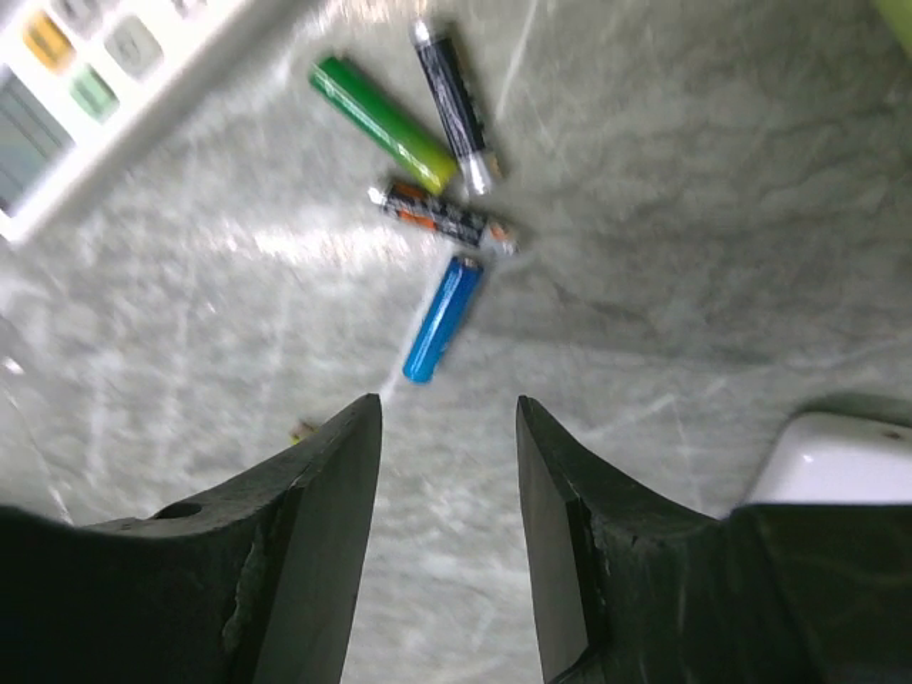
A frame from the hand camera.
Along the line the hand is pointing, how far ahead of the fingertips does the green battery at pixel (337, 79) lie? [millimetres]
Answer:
57
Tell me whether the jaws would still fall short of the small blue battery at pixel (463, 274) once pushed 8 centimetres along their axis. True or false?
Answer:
False
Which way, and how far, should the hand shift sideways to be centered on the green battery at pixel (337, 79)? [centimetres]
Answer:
2.7 to the left
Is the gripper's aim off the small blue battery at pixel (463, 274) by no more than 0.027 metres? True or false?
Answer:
True
